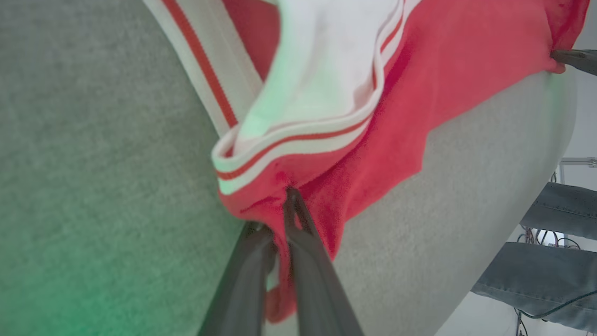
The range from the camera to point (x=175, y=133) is 9.5 centimetres.
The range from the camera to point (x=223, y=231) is 10.8 centimetres.
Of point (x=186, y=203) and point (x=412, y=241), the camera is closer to point (x=186, y=203).
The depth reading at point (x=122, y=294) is 9.1 centimetres.
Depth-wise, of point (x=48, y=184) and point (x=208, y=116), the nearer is point (x=48, y=184).
